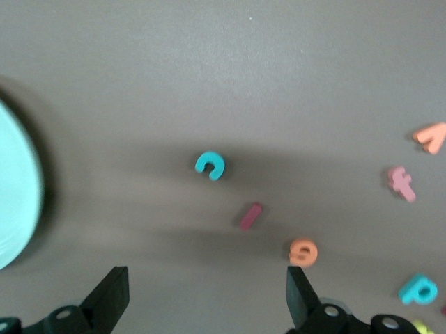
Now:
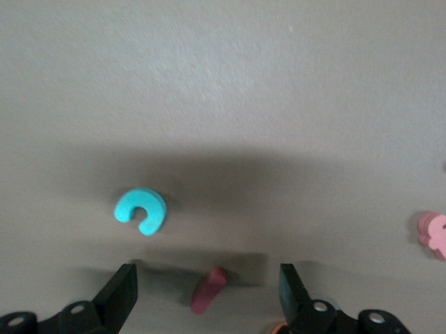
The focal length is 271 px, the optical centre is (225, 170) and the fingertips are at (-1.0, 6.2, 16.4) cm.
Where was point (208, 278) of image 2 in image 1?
[250, 208]
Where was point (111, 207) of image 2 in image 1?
[192, 163]
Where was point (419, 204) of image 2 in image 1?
[388, 161]
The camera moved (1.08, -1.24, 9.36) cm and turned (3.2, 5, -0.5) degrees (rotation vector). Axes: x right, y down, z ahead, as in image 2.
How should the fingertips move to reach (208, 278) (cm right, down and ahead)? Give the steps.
In image 1: (250, 208)
Lens distortion: small
With the camera's turn undone = (250, 208) rotated by (-3.2, -5, 0.5) degrees = (226, 224)
Shift in y = 224 - 278 = -54 px
Pixels from centre = 224 - 170 = 54 px
Depth = (focal length * move down - pixels from centre * move ahead) / shift = (271 * (-1.24) - 54 * 9.36) / (-54) = (-336.04 - 505.44) / (-54) = -841.48 / (-54) = 15.6 cm
Right of the camera = (x - centre x) * depth / focal length = (208 - 225) * 15.6 / 271 = -1.0 cm
Down from the camera = (y - centre y) * depth / focal length = (278 - 170) * 15.6 / 271 = 6.2 cm
Offset = (right, down, depth) - fingertips = (-1.0, 6.2, 15.6) - (-1.0, 6.2, 16.4) = (0.0, 0.0, -0.8) cm
Would the fingertips close on that exact spot? yes
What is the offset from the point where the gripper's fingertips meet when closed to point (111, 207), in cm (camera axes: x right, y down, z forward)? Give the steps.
In image 1: (192, 163)
Lens distortion: small
With the camera's turn undone = (192, 163) rotated by (-3.2, -5, 0.5) degrees = (168, 178)
Shift in x = 168 - 111 = 57 px
Pixels from centre = 168 - 225 = -57 px
Depth = (focal length * move right - pixels from centre * move ahead) / shift = (271 * 1.08 - (-57) * 9.36) / 57 = (292.68 - (-533.52)) / 57 = 826.2 / 57 = 14.5 cm
Right of the camera = (x - centre x) * depth / focal length = (111 - 225) * 14.5 / 271 = -6.1 cm
Down from the camera = (y - centre y) * depth / focal length = (207 - 170) * 14.5 / 271 = 2.0 cm
Offset = (right, down, depth) - fingertips = (-6.1, 2.0, 14.5) - (-1.0, 6.2, 16.4) = (-5.1, -4.2, -1.9) cm
Would the fingertips close on that exact spot? no
